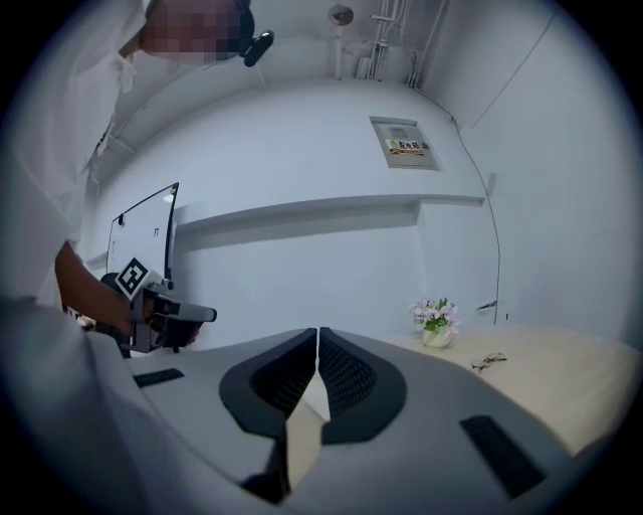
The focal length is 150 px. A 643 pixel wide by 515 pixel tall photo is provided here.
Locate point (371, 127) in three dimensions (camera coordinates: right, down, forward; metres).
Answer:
(0.388, -0.993, 0.945)

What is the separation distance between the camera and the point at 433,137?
36.64 inches

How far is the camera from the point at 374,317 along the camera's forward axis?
0.907 meters

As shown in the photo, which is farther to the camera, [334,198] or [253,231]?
[253,231]

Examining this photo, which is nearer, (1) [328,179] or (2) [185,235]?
(1) [328,179]

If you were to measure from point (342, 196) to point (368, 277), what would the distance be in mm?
526

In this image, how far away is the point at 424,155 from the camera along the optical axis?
947 mm

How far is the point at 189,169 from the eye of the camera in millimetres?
940

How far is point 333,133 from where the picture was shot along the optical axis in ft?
3.067

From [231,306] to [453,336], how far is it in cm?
121.3

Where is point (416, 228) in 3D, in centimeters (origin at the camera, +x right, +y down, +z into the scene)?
(68.8, -18.7, 98.6)

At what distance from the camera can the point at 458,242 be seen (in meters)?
0.845

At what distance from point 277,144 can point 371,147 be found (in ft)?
2.183

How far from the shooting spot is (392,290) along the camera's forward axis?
3.057 ft

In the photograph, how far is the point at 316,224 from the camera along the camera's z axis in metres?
1.004

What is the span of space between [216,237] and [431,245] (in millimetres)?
1505

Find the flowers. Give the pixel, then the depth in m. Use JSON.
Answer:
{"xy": [435, 322], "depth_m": 0.426}
